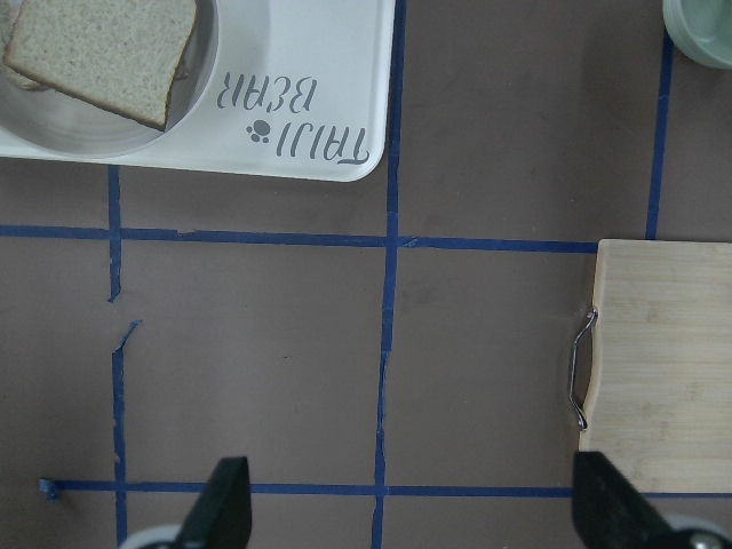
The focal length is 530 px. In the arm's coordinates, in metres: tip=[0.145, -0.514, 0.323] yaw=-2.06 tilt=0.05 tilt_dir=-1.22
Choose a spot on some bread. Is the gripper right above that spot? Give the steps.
Bread: pixel (110, 54)
Spot straight below the gripper: (369, 312)
Gap right in the picture ≈ -0.193 m
Gap up in the picture ≈ 0.212 m
Picture right, in the arm's axes = (cos(yaw), sin(yaw)) = (cos(-2.06), sin(-2.06)) = (-0.470, -0.883)
Picture up, in the arm's axes = (-sin(yaw), cos(yaw)) = (0.883, -0.470)
Move = gap right × picture right + gap up × picture up = -0.193 × (-0.470, -0.883) + 0.212 × (0.883, -0.470) = (0.278, 0.071) m
Target = tip + move = (0.145, -0.514) + (0.278, 0.071) = (0.423, -0.443) m
Distance to move = √(0.278² + 0.071²) = 0.287 m
Lined up (within 0.02 m)? 0.287 ≥ 0.02, so no
